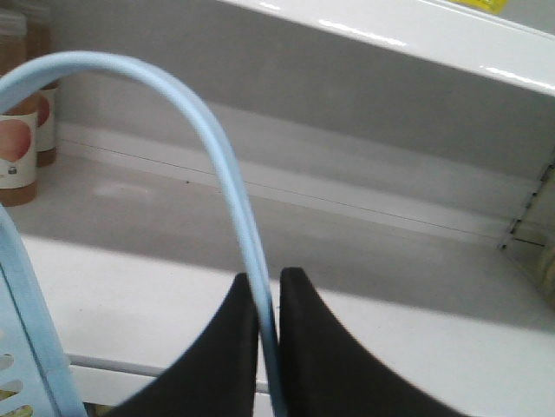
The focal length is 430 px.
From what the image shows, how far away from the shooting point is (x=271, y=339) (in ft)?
0.329

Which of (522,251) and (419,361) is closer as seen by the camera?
(419,361)

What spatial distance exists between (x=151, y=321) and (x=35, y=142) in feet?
0.752

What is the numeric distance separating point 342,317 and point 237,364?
15.37 inches

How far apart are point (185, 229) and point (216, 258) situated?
5.8cm

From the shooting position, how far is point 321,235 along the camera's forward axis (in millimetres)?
583

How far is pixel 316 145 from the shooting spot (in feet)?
2.038

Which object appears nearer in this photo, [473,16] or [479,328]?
[473,16]

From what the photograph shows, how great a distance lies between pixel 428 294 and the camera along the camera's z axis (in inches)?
20.97

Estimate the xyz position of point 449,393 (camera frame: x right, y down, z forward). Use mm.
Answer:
(165, 184, 390)

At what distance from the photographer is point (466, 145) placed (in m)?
0.634

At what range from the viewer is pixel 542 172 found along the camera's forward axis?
2.183 ft

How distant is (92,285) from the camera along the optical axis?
37.7 cm

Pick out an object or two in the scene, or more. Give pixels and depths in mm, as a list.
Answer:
- light-blue basket (27, 347): 183 mm

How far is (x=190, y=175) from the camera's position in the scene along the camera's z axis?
0.613m

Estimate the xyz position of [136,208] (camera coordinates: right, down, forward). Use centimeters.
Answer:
(-15.5, 2.3, 50.5)

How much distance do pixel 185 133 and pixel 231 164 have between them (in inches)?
19.45
